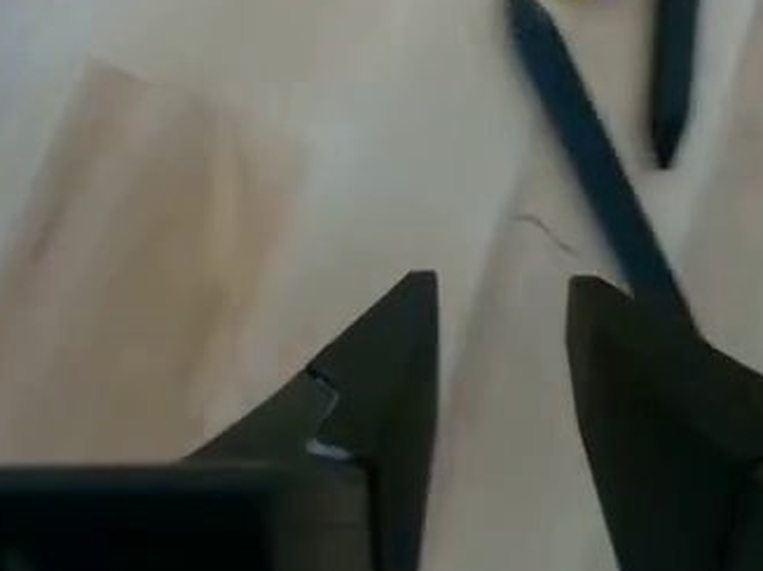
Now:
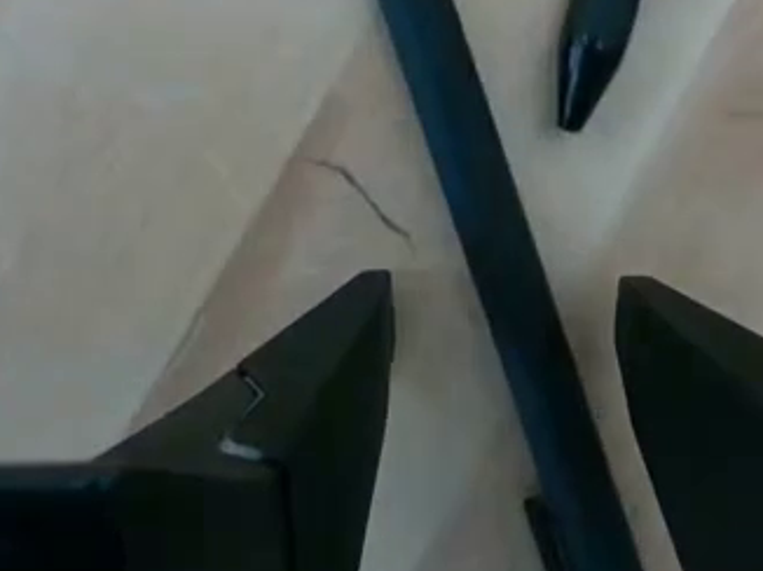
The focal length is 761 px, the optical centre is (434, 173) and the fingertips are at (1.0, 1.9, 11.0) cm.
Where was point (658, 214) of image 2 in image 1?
[712, 209]
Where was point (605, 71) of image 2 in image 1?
[679, 129]
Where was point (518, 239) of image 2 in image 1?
[644, 241]
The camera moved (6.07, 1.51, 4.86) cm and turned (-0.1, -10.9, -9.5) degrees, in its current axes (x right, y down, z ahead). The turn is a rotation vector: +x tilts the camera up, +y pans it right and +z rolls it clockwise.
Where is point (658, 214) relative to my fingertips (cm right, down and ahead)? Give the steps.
Same point in image 1: (712, 209)
Lens distortion: small
Corrected for the turn = (712, 209) rotated by (0.1, 10.9, 9.5) degrees = (879, 273)
Shift in x = 879 - 658 = 221 px
Pixels from centre = 879 - 434 = 445 px
Depth = (focal length × move right - pixels from centre × move ahead) / shift = (761 × 6.07 - 445 × 4.86) / 221 = (4619.27 - 2162.7) / 221 = 2456.57 / 221 = 11.1 cm
Right of the camera = (x - centre x) × depth / focal length = (658 - 434) × 11.1 / 761 = 3.3 cm
Down from the camera = (y - centre y) × depth / focal length = (214 - 173) × 11.1 / 761 = 0.6 cm
Offset = (right, down, depth) - fingertips = (3.3, 0.6, 11.1) - (1.0, 1.9, 11.0) = (2.3, -1.3, 0.1) cm
Between the fingers? maybe
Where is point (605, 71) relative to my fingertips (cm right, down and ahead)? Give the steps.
Same point in image 1: (679, 129)
Lens distortion: small
Corrected for the turn = (679, 129) rotated by (0.1, 10.9, 9.5) degrees = (855, 181)
Shift in x = 855 - 605 = 250 px
Pixels from centre = 855 - 434 = 421 px
Depth = (focal length × move right - pixels from centre × move ahead) / shift = (761 × 6.07 - 421 × 4.86) / 250 = (4619.27 - 2046.06) / 250 = 2573.21 / 250 = 10.3 cm
Right of the camera = (x - centre x) × depth / focal length = (605 - 434) × 10.3 / 761 = 2.3 cm
Down from the camera = (y - centre y) × depth / focal length = (71 - 173) × 10.3 / 761 = -1.4 cm
Offset = (right, down, depth) - fingertips = (2.3, -1.4, 10.3) - (1.0, 1.9, 11.0) = (1.3, -3.3, -0.7) cm
Between the fingers? no
